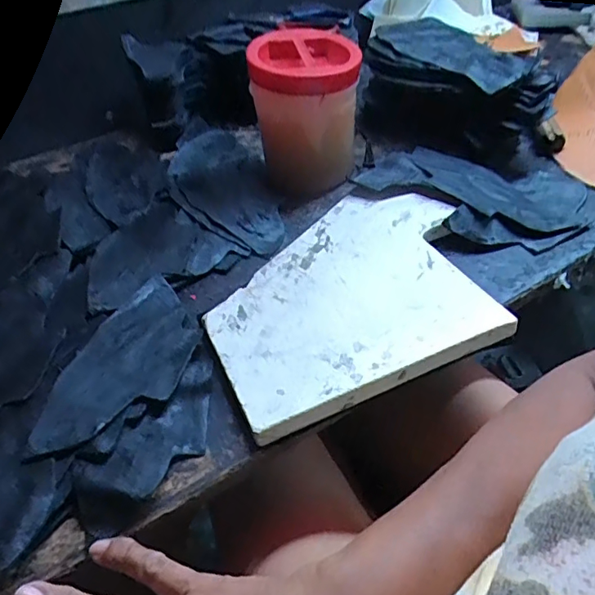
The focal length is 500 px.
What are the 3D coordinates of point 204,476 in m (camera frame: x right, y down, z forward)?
(-0.063, 0.122, 0.344)

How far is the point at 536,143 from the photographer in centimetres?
60.7

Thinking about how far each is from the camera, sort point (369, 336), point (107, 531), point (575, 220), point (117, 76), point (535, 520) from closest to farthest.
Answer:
point (535, 520) → point (107, 531) → point (369, 336) → point (575, 220) → point (117, 76)

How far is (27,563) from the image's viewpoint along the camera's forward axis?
30.9cm

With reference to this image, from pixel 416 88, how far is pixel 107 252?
0.397 m

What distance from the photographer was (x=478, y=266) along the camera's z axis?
480 millimetres

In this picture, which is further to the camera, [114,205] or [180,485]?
[114,205]

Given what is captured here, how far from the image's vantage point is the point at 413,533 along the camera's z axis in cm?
25.8

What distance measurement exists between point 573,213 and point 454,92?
0.604 feet

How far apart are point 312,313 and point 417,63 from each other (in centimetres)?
35.2

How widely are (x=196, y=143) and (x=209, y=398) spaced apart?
42.5 cm

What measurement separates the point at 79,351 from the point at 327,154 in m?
0.345

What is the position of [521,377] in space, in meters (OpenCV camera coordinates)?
(0.456, 0.163, 1.031)

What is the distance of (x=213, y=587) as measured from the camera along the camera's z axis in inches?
10.00

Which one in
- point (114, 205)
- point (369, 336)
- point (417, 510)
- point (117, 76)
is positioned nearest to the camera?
point (417, 510)

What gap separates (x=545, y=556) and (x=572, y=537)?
1.1cm

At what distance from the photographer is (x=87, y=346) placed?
1.378ft

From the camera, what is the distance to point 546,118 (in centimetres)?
56.5

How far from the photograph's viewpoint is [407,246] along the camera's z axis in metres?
0.474

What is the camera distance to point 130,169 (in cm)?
65.3

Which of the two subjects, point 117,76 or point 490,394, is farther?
point 117,76

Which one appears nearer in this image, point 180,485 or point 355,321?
point 180,485

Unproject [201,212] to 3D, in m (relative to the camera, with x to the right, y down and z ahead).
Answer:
(-0.105, -0.092, 0.551)
